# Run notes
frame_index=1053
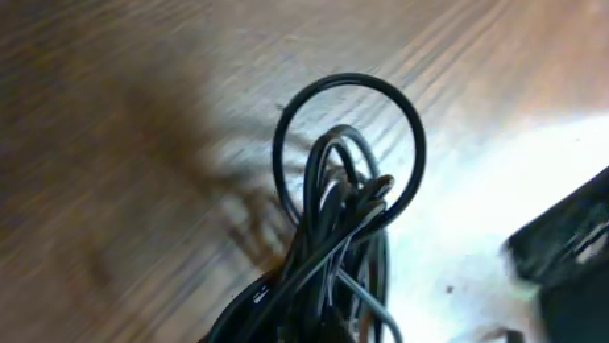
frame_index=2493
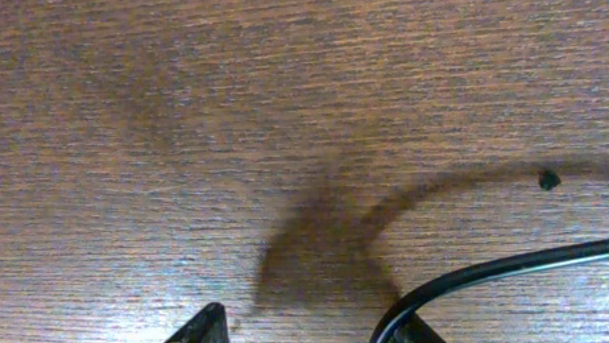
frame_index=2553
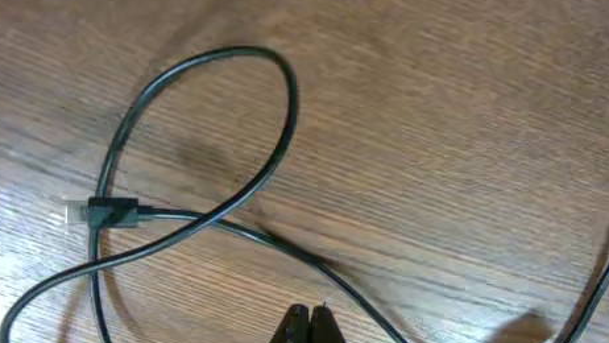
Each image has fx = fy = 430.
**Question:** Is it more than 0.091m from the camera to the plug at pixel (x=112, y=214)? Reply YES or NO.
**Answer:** YES

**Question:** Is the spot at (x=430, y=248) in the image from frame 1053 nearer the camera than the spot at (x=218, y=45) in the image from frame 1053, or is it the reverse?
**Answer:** The spot at (x=218, y=45) in the image from frame 1053 is in front.

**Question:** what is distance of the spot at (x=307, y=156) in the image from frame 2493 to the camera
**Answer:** Depth: 0.096m.

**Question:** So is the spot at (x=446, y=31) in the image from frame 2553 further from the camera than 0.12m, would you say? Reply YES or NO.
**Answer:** YES

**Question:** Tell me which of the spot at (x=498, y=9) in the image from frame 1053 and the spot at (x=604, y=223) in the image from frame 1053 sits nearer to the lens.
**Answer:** I'd say the spot at (x=604, y=223) in the image from frame 1053.

